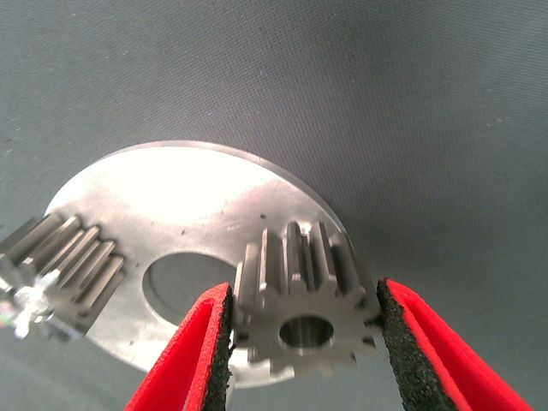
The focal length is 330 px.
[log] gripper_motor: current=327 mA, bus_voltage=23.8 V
Operator: Find the depth of the surface at <229, 93>.
Robot: Approximately 10.7cm.
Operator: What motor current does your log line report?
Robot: 327 mA
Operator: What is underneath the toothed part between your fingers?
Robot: A flat silver disc
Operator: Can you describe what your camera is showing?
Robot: Red and black gripper fingers are holding a metal gear over a flat silver disc on a dark grey surface, with another metal gear at the left.
